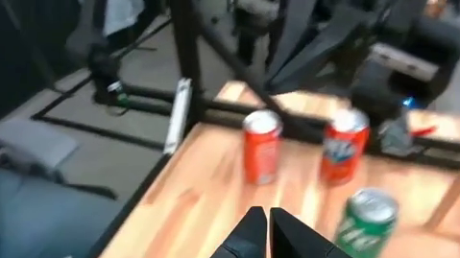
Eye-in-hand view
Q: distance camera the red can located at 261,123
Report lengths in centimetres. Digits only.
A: 49.8
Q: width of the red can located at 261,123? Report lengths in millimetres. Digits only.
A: 56
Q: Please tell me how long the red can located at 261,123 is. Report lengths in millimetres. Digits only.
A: 127
